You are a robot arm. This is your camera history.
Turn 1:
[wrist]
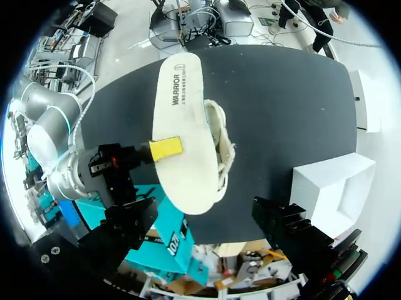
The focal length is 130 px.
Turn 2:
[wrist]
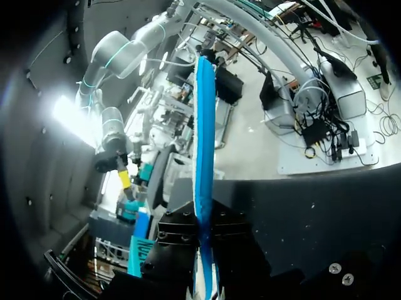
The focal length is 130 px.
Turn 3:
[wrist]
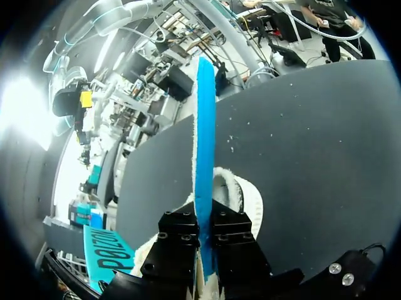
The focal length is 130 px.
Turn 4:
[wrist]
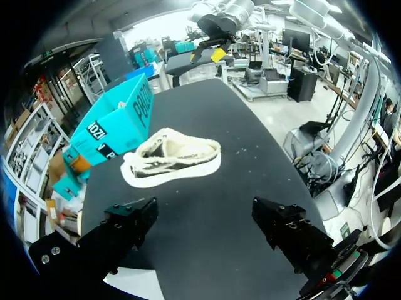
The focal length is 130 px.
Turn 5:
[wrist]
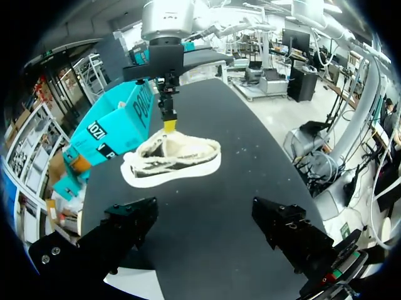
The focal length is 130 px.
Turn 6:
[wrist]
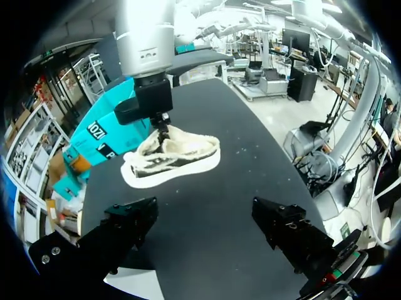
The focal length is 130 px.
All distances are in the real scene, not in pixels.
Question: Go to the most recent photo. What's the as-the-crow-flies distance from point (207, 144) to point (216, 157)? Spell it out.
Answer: Four centimetres.

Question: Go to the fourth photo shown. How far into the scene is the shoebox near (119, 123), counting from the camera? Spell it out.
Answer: Thirty-two centimetres.

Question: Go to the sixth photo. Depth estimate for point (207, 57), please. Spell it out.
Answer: One hundred seventeen centimetres.

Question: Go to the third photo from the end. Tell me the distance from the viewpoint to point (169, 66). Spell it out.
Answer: One hundred nineteen centimetres.

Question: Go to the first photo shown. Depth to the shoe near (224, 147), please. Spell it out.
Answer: Twenty-seven centimetres.

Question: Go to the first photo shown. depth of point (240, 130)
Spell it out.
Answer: Thirty-three centimetres.

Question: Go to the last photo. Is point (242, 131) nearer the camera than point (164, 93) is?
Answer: No.

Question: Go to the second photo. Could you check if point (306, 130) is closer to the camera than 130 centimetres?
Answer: Yes.

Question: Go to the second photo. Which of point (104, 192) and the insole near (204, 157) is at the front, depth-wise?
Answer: The insole near (204, 157).

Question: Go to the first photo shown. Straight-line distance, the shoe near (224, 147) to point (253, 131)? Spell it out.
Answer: Twelve centimetres.

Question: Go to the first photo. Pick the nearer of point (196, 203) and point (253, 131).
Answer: Point (196, 203).

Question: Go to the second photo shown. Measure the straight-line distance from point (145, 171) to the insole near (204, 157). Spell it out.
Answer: Two hundred seventy-seven centimetres.

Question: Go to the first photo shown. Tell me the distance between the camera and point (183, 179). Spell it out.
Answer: Seventeen centimetres.

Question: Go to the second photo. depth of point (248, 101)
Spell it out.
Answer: One hundred seventy-two centimetres.

